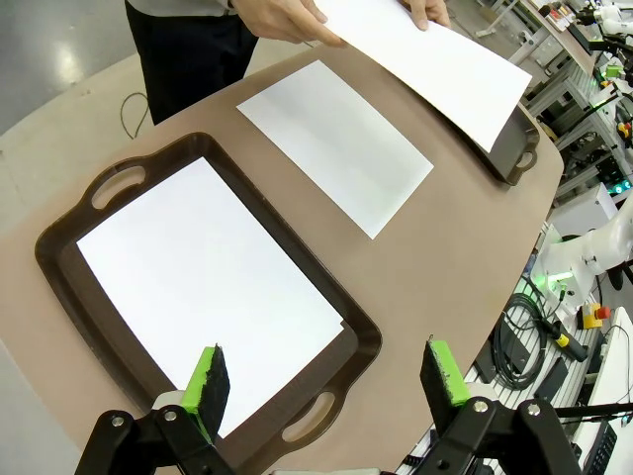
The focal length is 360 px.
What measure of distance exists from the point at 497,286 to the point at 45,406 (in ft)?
2.385

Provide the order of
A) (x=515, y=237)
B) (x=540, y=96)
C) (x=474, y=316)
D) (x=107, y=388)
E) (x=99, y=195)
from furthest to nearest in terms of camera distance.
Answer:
(x=540, y=96) → (x=515, y=237) → (x=474, y=316) → (x=99, y=195) → (x=107, y=388)

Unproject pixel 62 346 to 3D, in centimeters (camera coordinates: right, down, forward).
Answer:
(-30.4, 13.4, 34.2)

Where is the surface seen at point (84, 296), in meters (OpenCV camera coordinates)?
(-0.280, 0.073, 0.368)

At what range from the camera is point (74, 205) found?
1.292 feet

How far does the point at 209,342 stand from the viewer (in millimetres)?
402

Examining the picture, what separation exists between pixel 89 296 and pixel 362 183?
16.75 inches

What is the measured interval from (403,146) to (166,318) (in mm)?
477

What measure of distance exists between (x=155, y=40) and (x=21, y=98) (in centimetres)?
145.9

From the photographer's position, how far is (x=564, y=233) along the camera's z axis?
192.8cm

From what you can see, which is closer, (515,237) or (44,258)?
(44,258)

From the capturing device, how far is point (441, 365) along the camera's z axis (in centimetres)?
11.2

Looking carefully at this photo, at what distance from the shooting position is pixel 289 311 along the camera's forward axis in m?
0.449

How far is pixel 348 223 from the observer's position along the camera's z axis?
52.3cm

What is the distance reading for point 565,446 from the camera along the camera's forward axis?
2.55 inches

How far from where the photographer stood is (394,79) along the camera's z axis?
676 millimetres

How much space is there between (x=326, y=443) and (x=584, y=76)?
257.4 cm

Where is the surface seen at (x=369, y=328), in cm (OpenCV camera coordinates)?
(7.3, 12.0, 45.5)

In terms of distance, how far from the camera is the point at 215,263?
17.25 inches

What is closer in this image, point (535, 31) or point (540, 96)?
point (540, 96)

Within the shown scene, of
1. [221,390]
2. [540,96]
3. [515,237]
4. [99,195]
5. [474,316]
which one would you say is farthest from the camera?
[540,96]

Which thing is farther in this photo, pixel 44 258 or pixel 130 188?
pixel 130 188

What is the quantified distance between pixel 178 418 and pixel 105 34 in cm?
220.9
